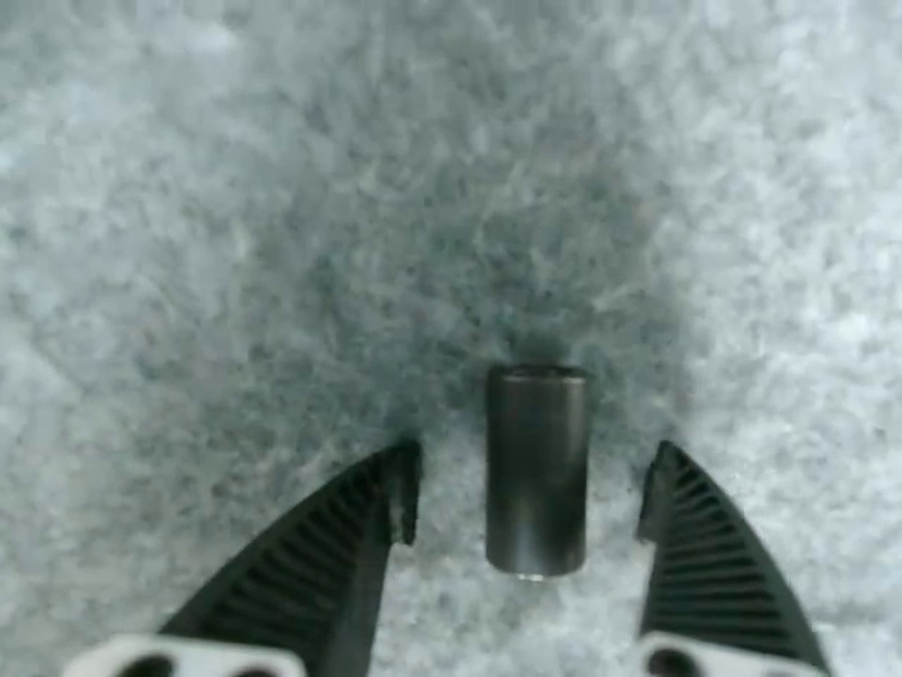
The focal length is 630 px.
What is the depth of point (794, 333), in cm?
13.5
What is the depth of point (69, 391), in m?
0.13
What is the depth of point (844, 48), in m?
0.12
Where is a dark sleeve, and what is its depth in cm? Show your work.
Position in the image: (536, 470)
Opposite edges: (488, 469), (587, 470)
Span in pixels = √((587 - 488)² + (470 - 469)²) = 99 px
Real span ≈ 1.9 cm
Distance from the camera = focal length × real span / span in pixels = 630 × 1.9 / 99 = 12.1 cm
